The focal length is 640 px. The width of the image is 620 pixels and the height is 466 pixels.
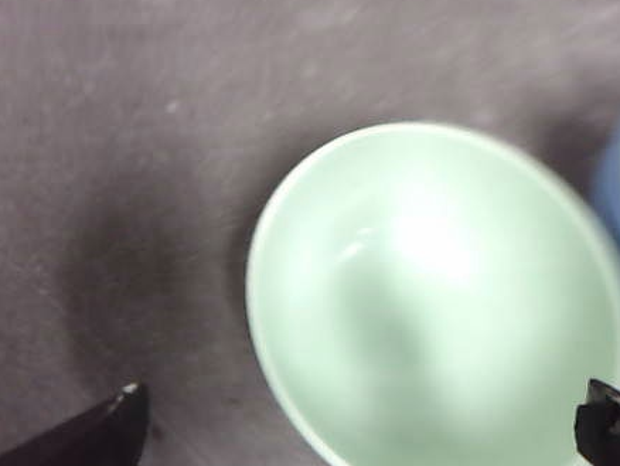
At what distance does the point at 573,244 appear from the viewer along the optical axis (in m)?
0.244

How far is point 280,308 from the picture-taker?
22.9 cm

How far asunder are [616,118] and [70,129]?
0.893ft

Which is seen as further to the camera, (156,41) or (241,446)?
(156,41)

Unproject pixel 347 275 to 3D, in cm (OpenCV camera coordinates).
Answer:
(1.5, 1.7, 25.9)

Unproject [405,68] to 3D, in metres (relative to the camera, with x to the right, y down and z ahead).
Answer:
(0.048, -0.082, 0.327)

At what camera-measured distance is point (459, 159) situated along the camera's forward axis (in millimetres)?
252

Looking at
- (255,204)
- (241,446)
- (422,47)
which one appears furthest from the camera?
(422,47)

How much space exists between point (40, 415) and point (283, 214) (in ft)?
0.357

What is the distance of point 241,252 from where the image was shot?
269 millimetres

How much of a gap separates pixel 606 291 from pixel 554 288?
0.020 metres

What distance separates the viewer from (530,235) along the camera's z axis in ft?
0.834

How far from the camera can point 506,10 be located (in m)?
0.359

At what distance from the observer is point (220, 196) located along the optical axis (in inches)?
10.92

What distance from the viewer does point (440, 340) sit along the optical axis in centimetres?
25.9

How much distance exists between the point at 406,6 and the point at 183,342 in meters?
0.213

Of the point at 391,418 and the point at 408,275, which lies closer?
the point at 391,418

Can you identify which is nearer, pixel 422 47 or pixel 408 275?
pixel 408 275

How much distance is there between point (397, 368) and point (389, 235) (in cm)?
5.5

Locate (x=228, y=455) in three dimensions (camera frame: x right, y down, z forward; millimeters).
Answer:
(-30, 81, 233)

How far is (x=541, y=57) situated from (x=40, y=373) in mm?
289

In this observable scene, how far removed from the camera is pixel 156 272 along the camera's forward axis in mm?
258

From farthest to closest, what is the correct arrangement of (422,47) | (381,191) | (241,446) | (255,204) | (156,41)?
1. (422,47)
2. (156,41)
3. (255,204)
4. (381,191)
5. (241,446)
